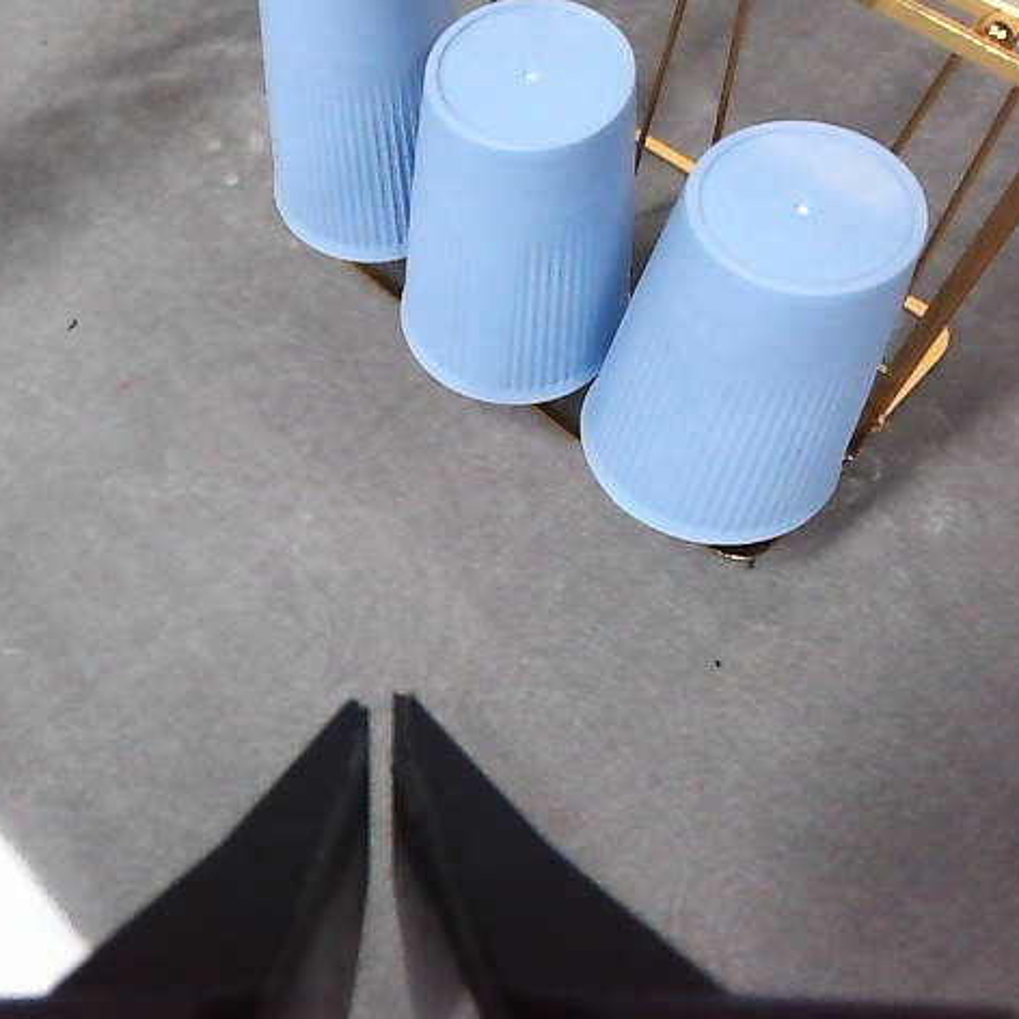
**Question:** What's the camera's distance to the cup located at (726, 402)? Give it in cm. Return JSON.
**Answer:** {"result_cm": 25.5}

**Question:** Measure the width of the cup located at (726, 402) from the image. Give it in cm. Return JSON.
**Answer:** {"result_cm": 6.5}

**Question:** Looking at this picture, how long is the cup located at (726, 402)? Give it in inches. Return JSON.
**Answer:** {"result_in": 4.7}

